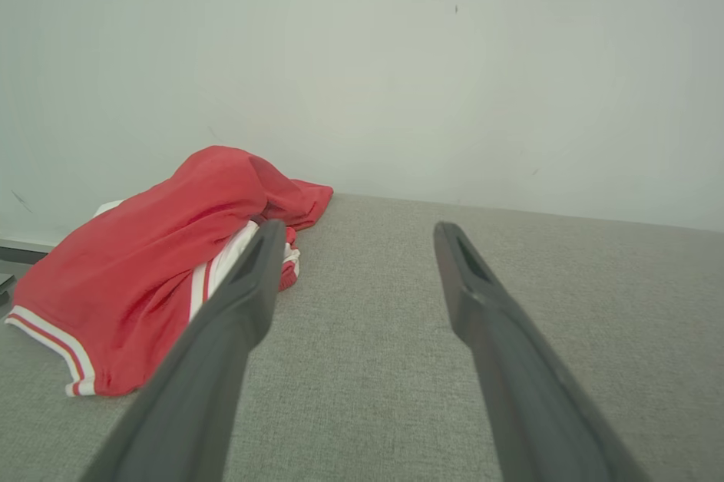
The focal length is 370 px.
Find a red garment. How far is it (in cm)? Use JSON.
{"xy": [111, 295], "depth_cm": 26.0}
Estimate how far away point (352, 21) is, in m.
0.58
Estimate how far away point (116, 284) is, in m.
0.26
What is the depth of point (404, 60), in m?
0.59
